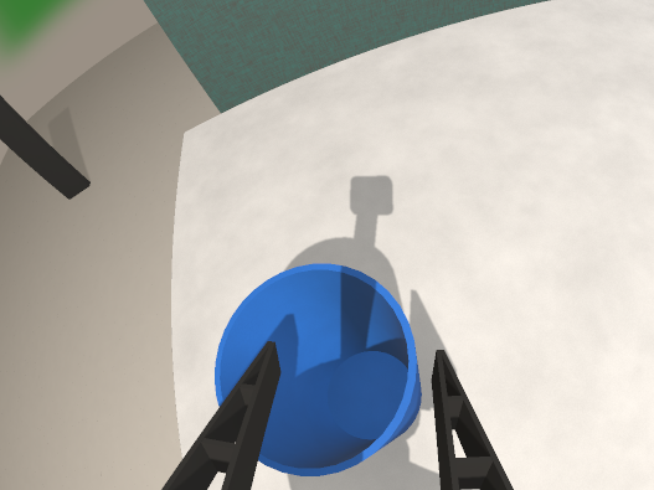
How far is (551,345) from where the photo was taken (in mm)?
203

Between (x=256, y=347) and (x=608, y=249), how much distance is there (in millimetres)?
225

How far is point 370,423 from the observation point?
0.722 feet

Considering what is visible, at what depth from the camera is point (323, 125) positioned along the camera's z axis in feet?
1.20

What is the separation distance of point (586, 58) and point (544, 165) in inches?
6.06

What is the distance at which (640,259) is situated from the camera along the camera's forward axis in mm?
201

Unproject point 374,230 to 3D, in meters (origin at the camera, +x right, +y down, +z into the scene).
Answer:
(0.035, -0.011, 0.288)

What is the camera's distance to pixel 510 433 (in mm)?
190

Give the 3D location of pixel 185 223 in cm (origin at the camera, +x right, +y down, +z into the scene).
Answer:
(-13.8, -2.0, 37.0)

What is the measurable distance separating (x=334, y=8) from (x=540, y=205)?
43.3cm

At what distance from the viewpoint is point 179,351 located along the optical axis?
0.30m

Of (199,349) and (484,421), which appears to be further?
(199,349)

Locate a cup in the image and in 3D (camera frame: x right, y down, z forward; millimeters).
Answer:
[325, 366], at (-2, 74, 235)

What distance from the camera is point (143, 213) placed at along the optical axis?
78.92 inches

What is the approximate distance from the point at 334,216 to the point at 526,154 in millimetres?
158

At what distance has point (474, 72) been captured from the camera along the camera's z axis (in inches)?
13.10
